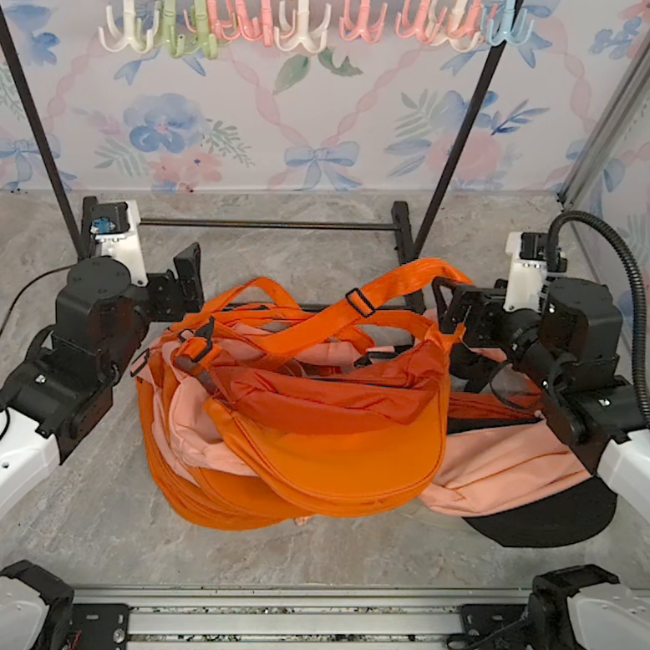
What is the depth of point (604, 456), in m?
0.558
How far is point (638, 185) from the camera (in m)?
1.087
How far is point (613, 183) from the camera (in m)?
1.151
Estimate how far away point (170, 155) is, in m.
1.205
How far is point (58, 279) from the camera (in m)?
1.108
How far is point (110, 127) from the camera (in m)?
1.152
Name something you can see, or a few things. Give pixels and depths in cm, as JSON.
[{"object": "white plastic hook left end", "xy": [136, 33], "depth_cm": 73.5}]
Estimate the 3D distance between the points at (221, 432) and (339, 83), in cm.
64.6
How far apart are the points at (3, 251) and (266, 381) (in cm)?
64.4
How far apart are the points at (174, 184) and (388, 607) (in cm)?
82.1
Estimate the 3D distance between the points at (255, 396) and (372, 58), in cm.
62.8
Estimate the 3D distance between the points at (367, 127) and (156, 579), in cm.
82.3
